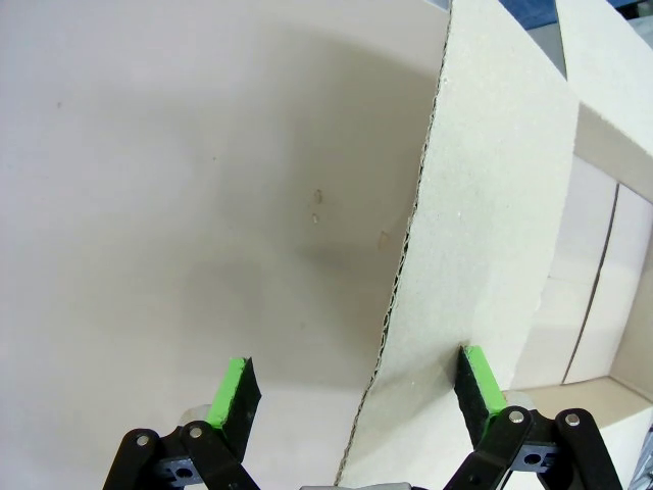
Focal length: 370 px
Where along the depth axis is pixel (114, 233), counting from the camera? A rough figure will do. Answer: The camera sees pixel (114, 233) at a depth of 209 millimetres.
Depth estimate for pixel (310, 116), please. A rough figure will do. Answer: In camera coordinates, pixel (310, 116) has a depth of 215 millimetres.
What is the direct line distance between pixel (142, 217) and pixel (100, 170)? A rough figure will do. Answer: The 3D distance between pixel (142, 217) and pixel (100, 170) comes to 41 millimetres.
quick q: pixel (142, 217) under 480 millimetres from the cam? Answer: Yes.
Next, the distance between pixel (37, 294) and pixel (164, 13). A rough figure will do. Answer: Measured point to point, pixel (37, 294) and pixel (164, 13) are 202 millimetres apart.
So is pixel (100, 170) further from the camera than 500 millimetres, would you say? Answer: No.
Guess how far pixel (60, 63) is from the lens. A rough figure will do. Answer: Measured from the camera, pixel (60, 63) is 174 millimetres away.
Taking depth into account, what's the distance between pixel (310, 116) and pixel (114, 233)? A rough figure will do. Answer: Pixel (114, 233) lies at a distance from pixel (310, 116) of about 142 millimetres.
